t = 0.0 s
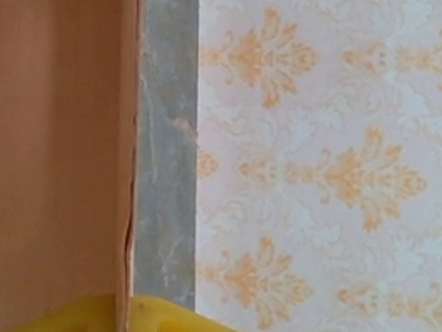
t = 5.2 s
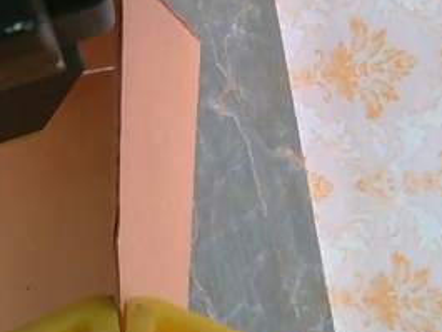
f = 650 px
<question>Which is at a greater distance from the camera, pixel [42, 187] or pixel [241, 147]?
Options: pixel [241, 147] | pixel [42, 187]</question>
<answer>pixel [241, 147]</answer>
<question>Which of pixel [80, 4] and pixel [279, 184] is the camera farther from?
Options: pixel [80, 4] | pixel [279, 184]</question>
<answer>pixel [279, 184]</answer>
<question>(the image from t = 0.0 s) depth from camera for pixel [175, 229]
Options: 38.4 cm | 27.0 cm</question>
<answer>38.4 cm</answer>
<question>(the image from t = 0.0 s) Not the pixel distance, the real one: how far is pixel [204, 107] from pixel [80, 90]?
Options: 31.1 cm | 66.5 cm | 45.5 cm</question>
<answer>31.1 cm</answer>
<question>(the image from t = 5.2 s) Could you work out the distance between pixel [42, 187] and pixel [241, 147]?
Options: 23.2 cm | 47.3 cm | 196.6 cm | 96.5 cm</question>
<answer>23.2 cm</answer>
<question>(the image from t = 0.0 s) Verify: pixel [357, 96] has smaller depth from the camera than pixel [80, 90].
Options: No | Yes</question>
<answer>No</answer>
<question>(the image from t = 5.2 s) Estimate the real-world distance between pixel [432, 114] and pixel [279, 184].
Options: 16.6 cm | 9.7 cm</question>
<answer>9.7 cm</answer>
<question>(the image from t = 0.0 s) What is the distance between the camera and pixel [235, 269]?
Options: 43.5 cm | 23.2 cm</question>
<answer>43.5 cm</answer>
